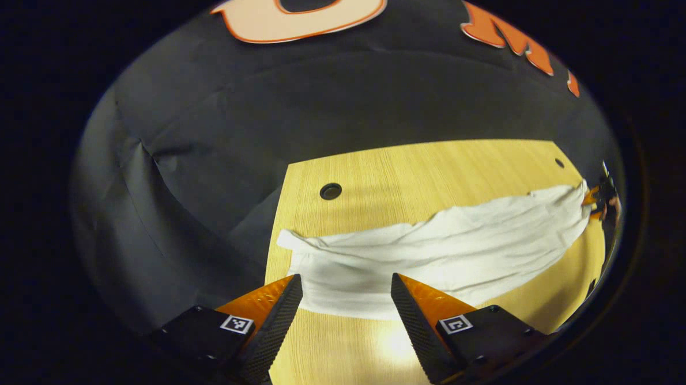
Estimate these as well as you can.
[request] Give the depth of pixel (394,156) relative to the camera. (Unit: centimetres) Digits only.
[reply] 48.3
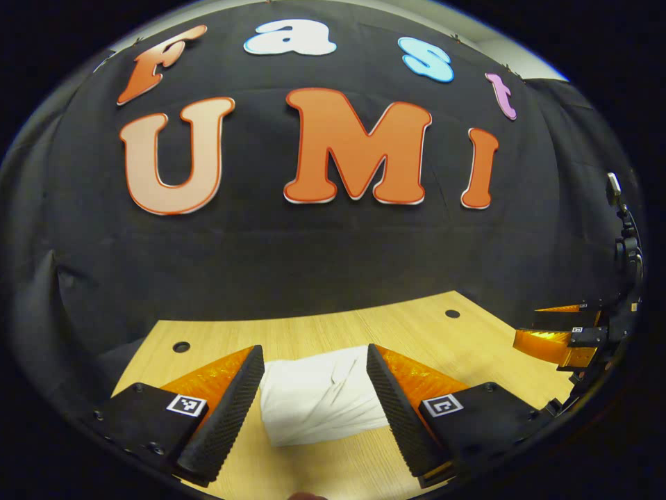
[request] Give the depth of pixel (381,141) relative to the camera. (Unit: centimetres) Digits only.
[reply] 43.6
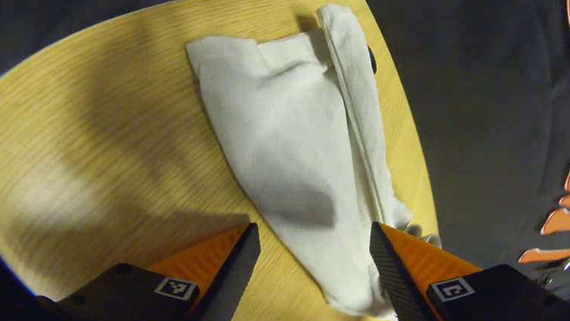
[request] Give the depth of pixel (383,42) relative to the camera. (Unit: centimetres) Digits only.
[reply] 35.2
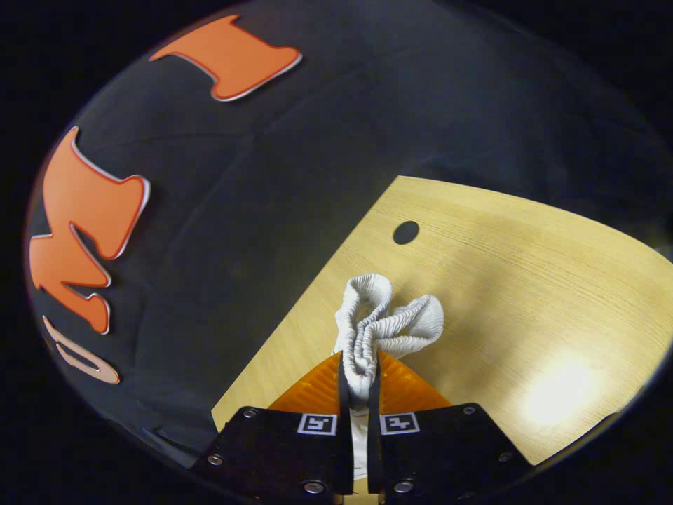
[request] Give the depth of pixel (540,215) relative to the camera. (Unit: centimetres) Digits only.
[reply] 14.2
